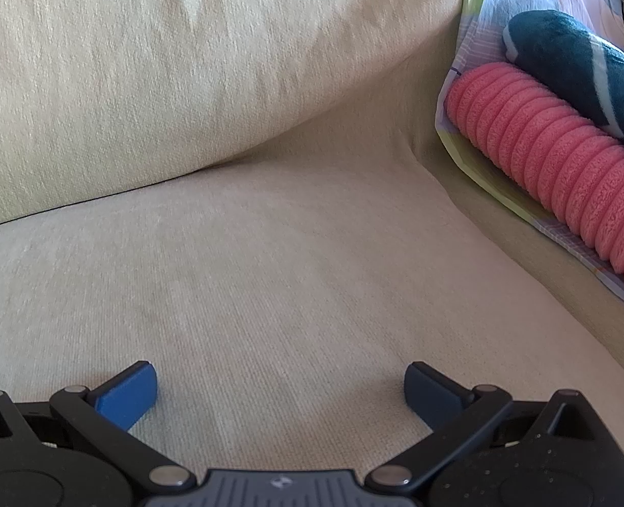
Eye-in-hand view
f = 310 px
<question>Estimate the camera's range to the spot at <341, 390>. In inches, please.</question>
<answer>4.7</answer>
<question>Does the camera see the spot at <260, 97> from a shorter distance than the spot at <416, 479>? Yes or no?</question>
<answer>No</answer>
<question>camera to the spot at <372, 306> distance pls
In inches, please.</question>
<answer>6.3</answer>
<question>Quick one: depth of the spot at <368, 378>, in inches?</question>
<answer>4.9</answer>
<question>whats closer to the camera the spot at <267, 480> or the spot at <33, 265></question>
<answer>spot at <267, 480></answer>
